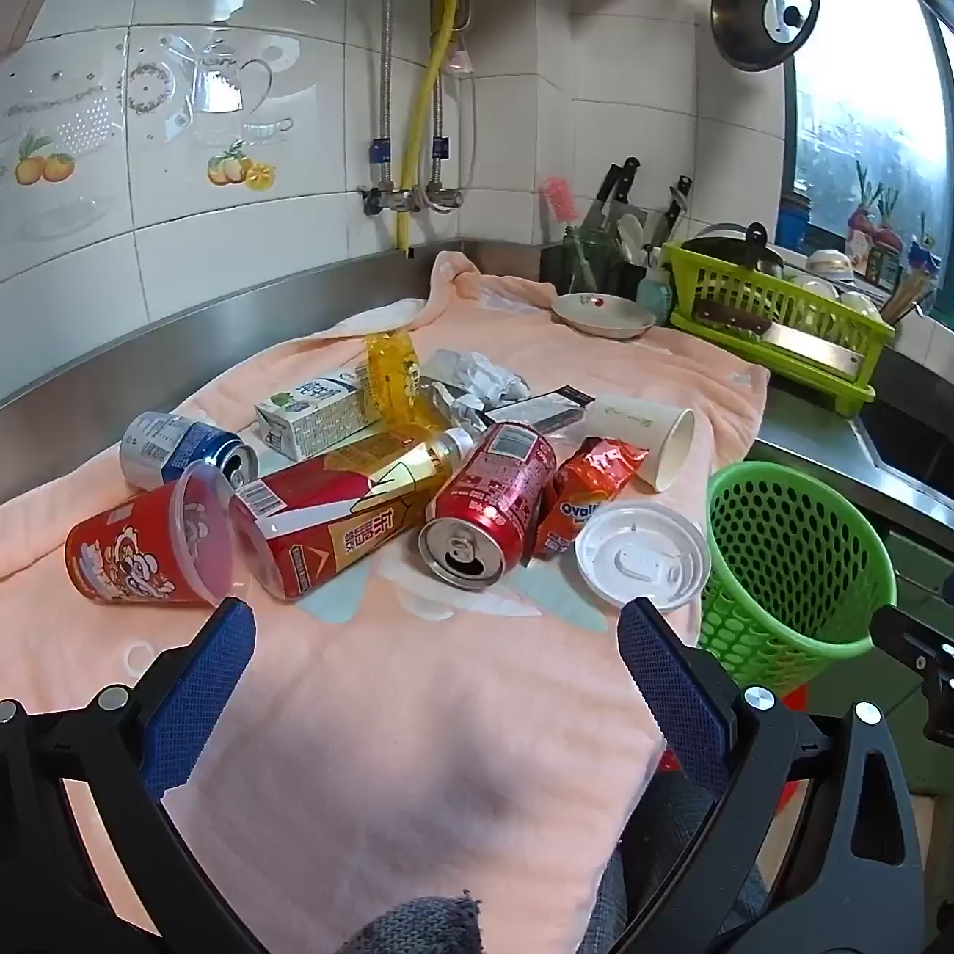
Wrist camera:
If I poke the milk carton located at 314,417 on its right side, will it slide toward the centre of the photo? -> no
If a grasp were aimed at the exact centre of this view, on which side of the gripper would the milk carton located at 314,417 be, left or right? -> left
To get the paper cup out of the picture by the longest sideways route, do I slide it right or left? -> left
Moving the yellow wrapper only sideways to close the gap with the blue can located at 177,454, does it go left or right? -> left
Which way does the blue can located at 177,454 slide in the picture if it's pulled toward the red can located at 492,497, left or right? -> right
